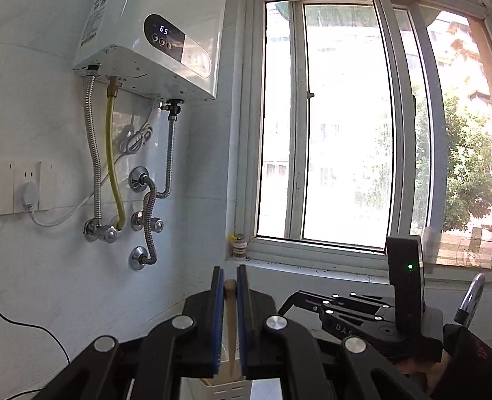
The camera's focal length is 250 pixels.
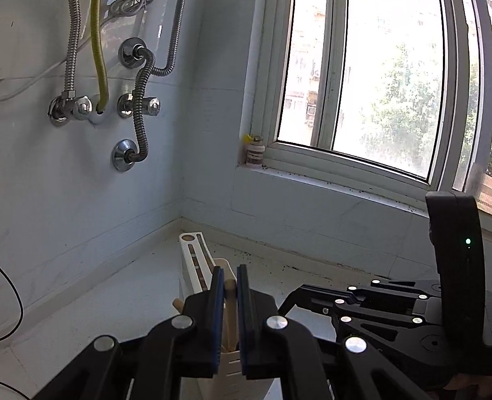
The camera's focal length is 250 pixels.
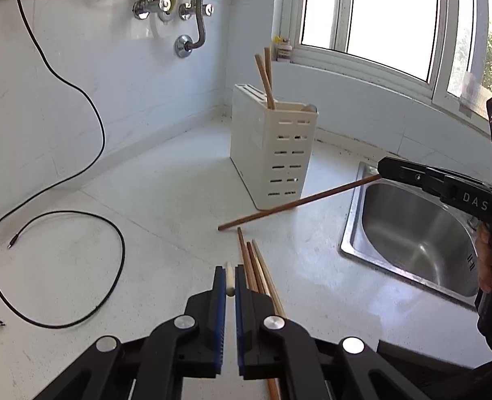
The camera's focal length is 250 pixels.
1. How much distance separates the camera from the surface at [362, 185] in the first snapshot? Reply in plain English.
Roughly 720 millimeters.
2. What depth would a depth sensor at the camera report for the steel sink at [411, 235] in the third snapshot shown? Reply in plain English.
About 594 millimeters.
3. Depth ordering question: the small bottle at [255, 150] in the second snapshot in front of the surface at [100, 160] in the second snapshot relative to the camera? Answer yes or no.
No.
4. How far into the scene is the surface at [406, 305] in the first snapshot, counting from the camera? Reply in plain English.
170 millimeters or so.
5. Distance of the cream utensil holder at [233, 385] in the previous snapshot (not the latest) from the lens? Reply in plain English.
201 millimeters.
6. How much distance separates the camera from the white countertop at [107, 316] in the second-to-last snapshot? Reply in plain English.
It's 361 millimeters away.
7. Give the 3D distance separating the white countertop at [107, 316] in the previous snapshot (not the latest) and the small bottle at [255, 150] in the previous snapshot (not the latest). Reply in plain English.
I'd say 493 millimeters.
